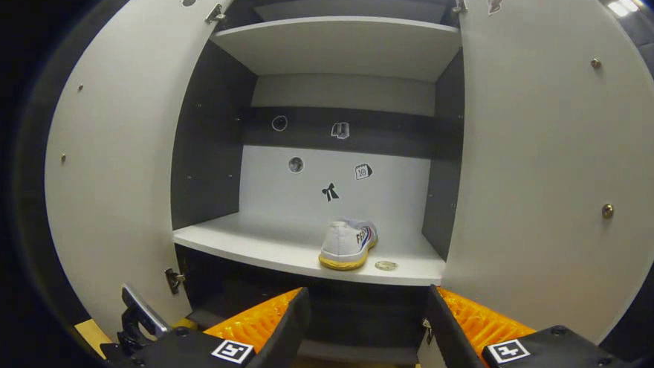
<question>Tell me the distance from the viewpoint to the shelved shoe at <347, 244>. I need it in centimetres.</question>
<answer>The shelved shoe at <347, 244> sits about 31.7cm away.</answer>
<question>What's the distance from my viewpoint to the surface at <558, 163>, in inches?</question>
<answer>Roughly 3.8in from the viewpoint.</answer>
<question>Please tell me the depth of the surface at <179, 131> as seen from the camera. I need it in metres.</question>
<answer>Around 0.380m.</answer>
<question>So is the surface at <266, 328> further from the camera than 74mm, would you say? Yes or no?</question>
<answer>yes</answer>
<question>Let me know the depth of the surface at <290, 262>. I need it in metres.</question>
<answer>Depth: 0.344m.</answer>
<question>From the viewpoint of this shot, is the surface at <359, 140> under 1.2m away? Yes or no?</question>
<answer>yes</answer>
